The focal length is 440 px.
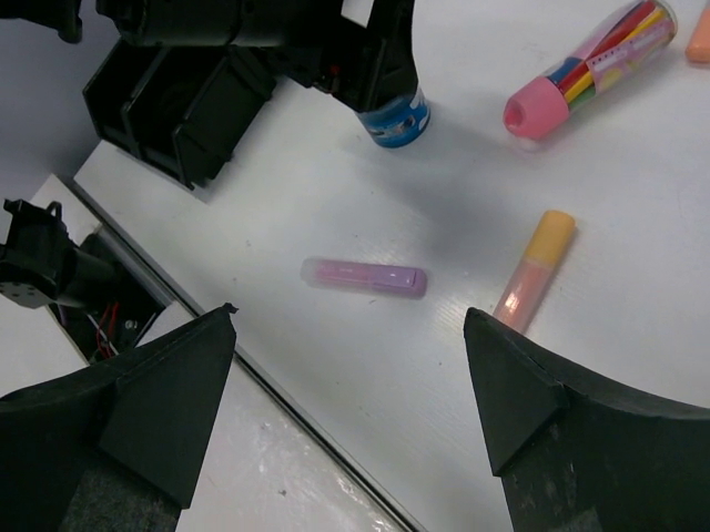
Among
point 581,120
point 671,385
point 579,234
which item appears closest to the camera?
point 671,385

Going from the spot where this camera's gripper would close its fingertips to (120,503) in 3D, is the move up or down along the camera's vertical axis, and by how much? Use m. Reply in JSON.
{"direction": "down", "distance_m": 0.027}

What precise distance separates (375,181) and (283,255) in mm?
117

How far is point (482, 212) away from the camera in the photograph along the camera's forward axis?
1.193 feet

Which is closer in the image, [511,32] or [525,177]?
[525,177]

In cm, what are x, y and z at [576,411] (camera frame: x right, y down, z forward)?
(3.5, 2.5, 7.2)

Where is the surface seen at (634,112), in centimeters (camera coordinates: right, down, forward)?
(21.2, -11.9, 33.9)

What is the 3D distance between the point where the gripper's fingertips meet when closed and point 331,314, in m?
0.244

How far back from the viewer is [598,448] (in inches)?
2.51

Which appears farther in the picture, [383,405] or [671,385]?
[383,405]

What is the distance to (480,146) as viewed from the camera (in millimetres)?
385

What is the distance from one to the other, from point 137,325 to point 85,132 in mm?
394

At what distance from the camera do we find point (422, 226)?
0.382 meters

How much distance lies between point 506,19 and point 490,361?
0.418 metres

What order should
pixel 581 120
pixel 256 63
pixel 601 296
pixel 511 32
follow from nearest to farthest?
pixel 601 296
pixel 581 120
pixel 511 32
pixel 256 63

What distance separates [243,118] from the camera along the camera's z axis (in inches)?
20.34

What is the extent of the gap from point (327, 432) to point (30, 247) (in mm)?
329

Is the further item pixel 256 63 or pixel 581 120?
pixel 256 63

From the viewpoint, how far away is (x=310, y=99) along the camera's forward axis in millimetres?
501

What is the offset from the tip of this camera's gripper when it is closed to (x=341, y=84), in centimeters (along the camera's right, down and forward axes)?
(-1.0, -13.9, 14.3)

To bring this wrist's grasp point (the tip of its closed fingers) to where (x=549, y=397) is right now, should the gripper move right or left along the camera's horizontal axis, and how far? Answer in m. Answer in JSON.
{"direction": "right", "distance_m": 0.040}

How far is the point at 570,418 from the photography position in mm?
73

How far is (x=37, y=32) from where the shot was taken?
589 mm

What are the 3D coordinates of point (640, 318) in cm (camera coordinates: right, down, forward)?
(18.5, 3.7, 28.9)

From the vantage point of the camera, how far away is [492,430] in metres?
0.116

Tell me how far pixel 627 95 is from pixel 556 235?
0.455 ft

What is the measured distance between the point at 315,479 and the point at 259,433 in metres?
0.067
